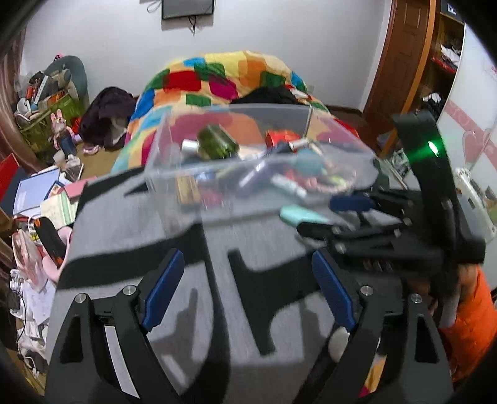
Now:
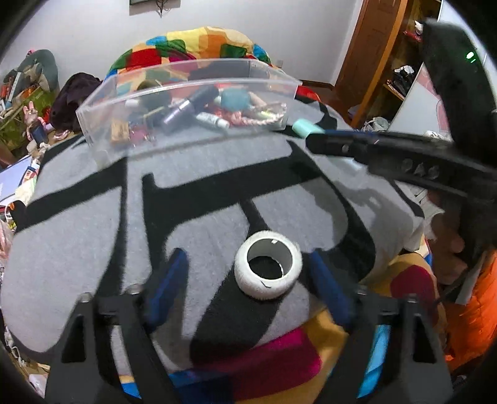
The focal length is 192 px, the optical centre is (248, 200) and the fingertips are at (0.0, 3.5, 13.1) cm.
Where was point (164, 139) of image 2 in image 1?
[238, 203]
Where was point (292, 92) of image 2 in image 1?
[362, 159]
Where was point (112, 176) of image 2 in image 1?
[189, 247]
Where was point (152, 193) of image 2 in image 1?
[243, 275]
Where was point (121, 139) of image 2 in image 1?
[192, 201]
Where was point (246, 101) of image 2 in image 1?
[320, 166]
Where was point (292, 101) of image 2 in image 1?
[360, 166]
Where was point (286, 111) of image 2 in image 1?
[355, 178]
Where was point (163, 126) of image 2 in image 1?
[238, 190]
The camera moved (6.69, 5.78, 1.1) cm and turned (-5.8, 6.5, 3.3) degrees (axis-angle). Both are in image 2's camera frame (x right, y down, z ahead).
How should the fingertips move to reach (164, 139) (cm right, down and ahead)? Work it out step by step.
In image 1: (238, 203)
Lens distortion: too large to triangulate
Estimated depth ≈ 19.2 cm
Right of the camera ≈ -9.5 cm
Down from the camera ≈ -6.9 cm
Offset = (right, down, depth) - fingertips = (-9.5, -6.9, 19.2) - (0.0, 3.5, 13.1) = (-9.5, -10.4, 6.1) cm
If I closed now, would that point be between the fingertips? no
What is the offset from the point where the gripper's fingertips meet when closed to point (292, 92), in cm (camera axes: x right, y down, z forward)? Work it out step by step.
In image 1: (362, 159)
Lens distortion: too large to triangulate
Estimated depth ≈ 20.5 cm
Right of the camera ≈ 5.4 cm
Down from the camera ≈ -13.4 cm
Offset = (right, down, depth) - fingertips = (5.4, -13.4, 20.5) - (0.0, 3.5, 13.1) = (5.4, -16.9, 7.4) cm
If I closed now, would that point be between the fingertips? no
